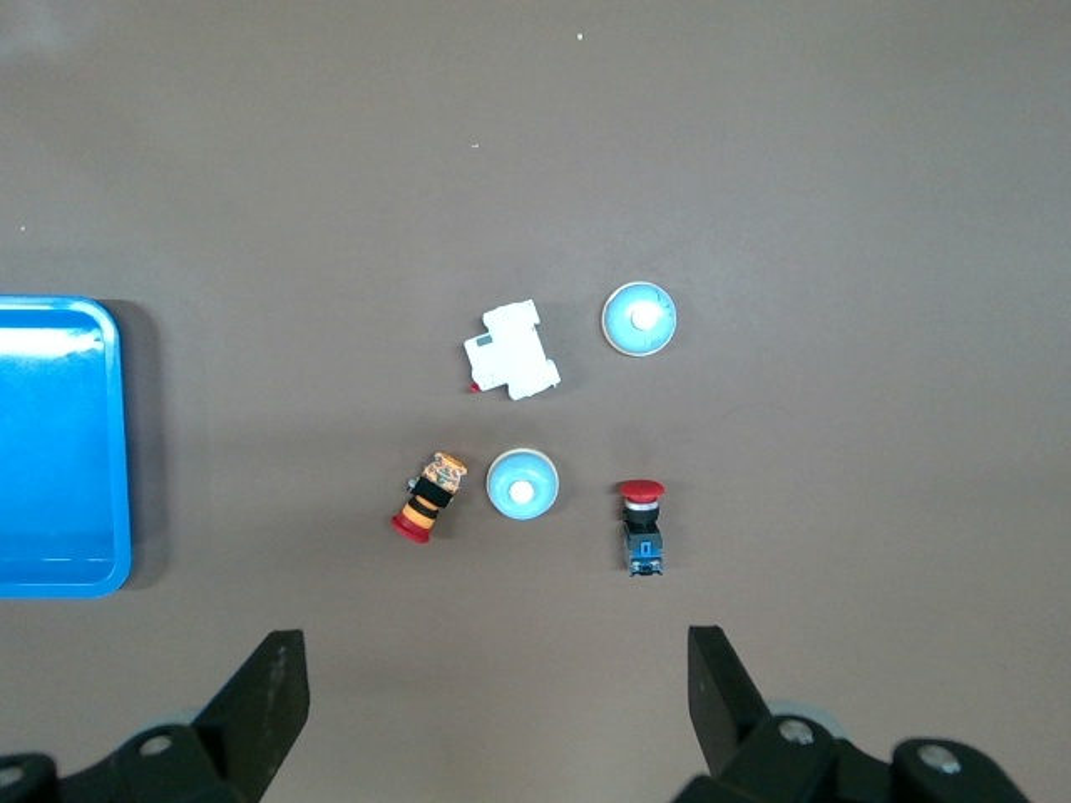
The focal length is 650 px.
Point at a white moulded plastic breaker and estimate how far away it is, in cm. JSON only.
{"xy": [507, 355], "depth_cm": 54.1}
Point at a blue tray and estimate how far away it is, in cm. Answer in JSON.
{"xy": [64, 509], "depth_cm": 58.8}
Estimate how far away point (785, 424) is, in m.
0.58
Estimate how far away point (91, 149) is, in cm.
55.8
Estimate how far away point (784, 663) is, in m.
0.60
